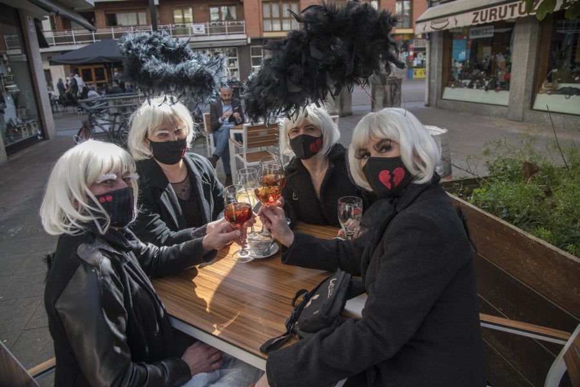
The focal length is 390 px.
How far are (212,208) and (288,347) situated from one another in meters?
1.74

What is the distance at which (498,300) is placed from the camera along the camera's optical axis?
2367 millimetres

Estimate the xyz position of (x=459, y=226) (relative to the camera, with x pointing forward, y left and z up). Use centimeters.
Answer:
(135, -58, -11)

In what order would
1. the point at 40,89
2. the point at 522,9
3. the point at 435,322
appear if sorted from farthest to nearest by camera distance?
the point at 40,89
the point at 522,9
the point at 435,322

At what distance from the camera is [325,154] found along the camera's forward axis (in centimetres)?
276

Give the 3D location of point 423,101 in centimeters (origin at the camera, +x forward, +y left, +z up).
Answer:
(1742, -591, 406)

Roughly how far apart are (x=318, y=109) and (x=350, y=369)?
72.0 inches

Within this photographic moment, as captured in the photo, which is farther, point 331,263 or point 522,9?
point 522,9

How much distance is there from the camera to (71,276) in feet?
4.61

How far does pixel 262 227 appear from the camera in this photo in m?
2.47

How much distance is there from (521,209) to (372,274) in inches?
60.1

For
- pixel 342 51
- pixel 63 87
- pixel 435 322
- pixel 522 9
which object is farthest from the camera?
pixel 63 87

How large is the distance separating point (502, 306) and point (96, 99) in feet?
35.6

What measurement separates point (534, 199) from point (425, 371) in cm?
175

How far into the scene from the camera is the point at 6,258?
443 cm

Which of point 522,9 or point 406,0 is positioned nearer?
point 522,9

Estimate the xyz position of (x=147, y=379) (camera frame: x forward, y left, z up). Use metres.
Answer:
(1.52, 0.55, -0.72)

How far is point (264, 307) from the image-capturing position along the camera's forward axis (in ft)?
5.60

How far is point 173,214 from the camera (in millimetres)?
2650

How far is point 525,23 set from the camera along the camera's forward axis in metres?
10.3

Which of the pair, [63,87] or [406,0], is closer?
[63,87]

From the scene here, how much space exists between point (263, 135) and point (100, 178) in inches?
185

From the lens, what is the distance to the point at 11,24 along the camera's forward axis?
11.0 meters
